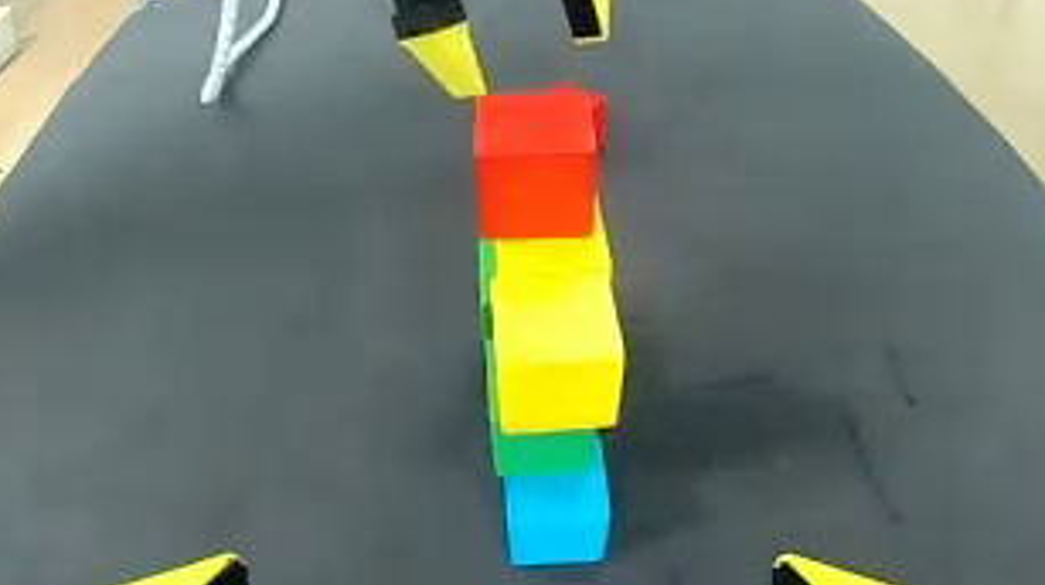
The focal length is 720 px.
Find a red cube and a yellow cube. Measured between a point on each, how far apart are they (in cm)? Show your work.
Red cube: at (532, 137), depth: about 18.0 cm
Yellow cube: at (556, 324), depth: about 17.5 cm
Offset in the image plane: about 4.8 cm
Depth offset = 18.0 - 17.5 = 0.5 cm
Total distance = sqrt(offset in the image plane^2 + depth offset^2) = sqrt(4.8^2 + 0.5^2) = 4.8 cm
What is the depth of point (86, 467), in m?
0.244
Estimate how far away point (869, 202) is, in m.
0.346
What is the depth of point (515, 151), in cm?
17.7
